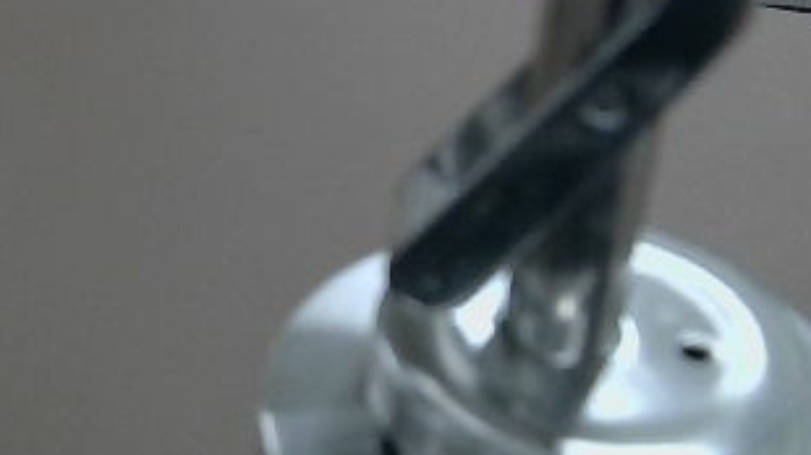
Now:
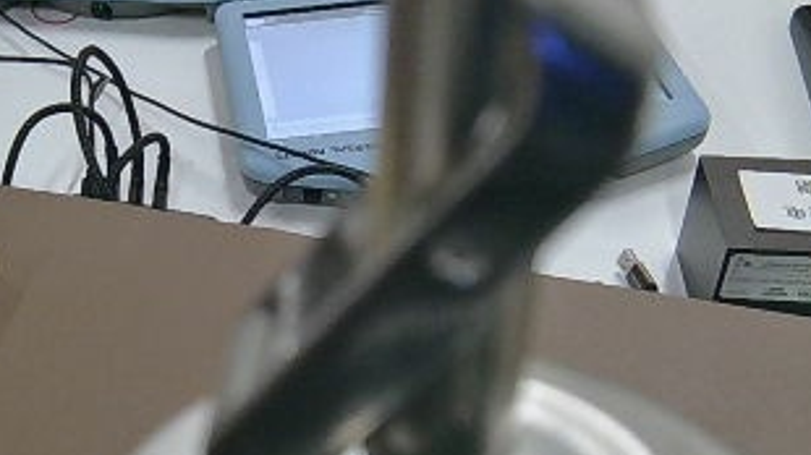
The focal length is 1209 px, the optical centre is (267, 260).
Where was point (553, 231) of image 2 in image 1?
moved
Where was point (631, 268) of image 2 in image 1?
hidden
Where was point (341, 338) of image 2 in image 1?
moved
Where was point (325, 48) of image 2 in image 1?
out of view
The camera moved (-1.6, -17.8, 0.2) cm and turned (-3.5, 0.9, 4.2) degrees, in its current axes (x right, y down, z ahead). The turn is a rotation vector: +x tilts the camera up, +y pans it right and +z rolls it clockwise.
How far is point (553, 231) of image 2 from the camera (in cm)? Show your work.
Match in image 1: it moved, so can't triangulate
Estimated depth: about 12.9 cm
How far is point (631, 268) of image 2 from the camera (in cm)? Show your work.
Match in image 1: hidden, so can't triangulate
Estimated depth: about 68.2 cm
